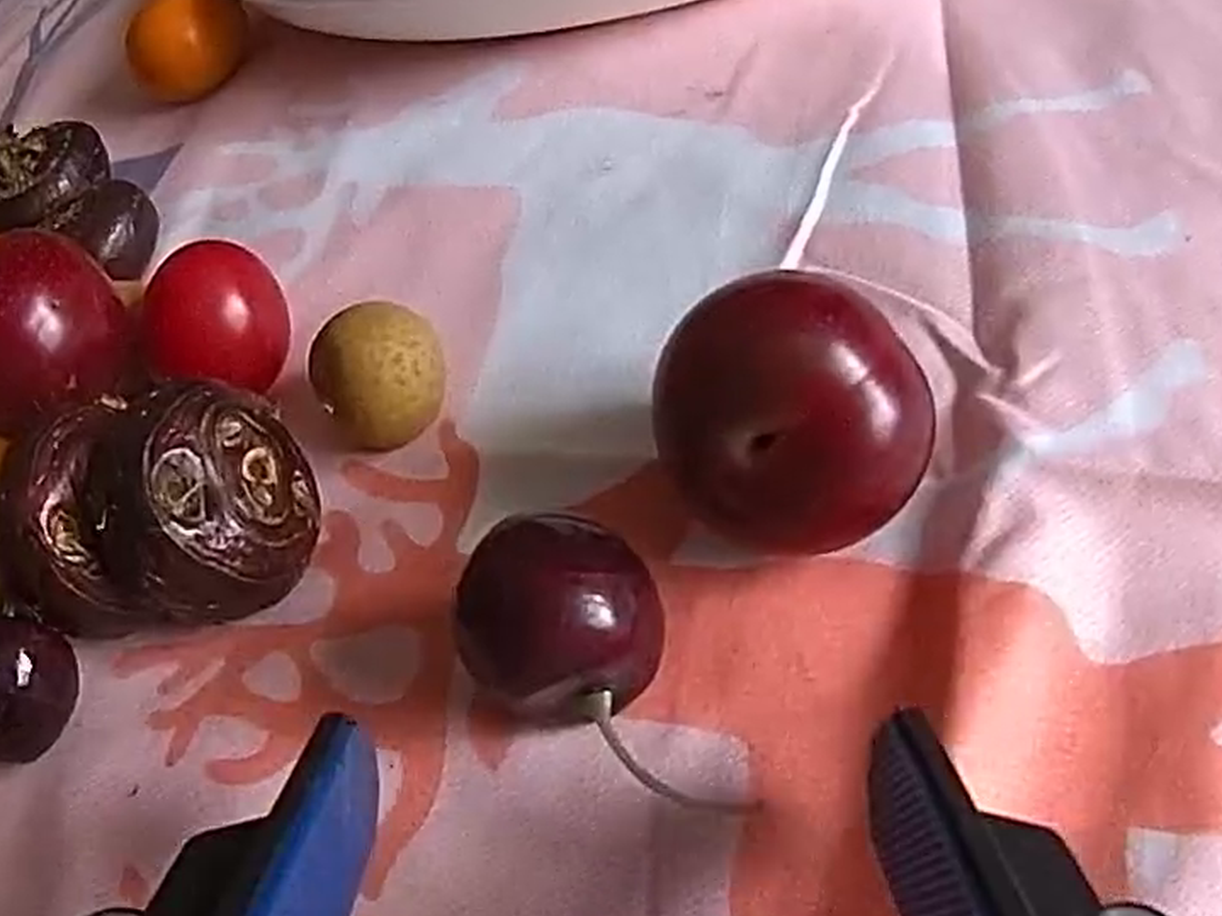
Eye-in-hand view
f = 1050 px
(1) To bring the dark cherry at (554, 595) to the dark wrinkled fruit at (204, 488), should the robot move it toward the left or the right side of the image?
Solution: left
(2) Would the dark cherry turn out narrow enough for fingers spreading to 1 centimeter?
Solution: no
